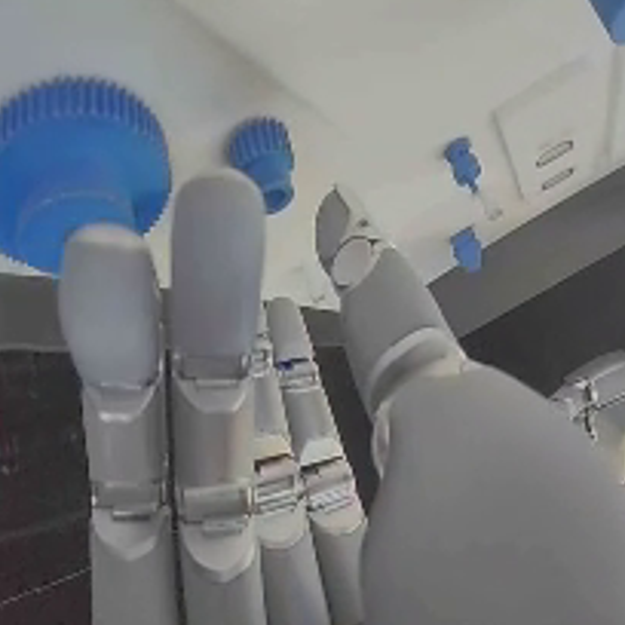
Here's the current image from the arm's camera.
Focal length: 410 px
What's the distance between the spot at [157, 56] and the blue toothed knob seen at [75, 163] in m?
approximately 0.031 metres

What's the distance between the spot at [574, 53] and the spot at [111, 96] in m?
approximately 0.171 metres

What's the distance between the spot at [222, 56] and the spot at [255, 7] in m?
approximately 0.022 metres

What's the distance between the spot at [148, 121] and the spot at [614, 99] in m?
approximately 0.221 metres

Give me the depth of the blue toothed knob seen at [75, 163]. Use m.
approximately 0.102 metres

camera to the spot at [255, 7] distance pls
Use m.
approximately 0.093 metres

Is the spot at [222, 56] in excess of 0.05 metres from the lens?
yes

At what distance from the camera does the spot at [148, 121] appear in m?
approximately 0.113 metres

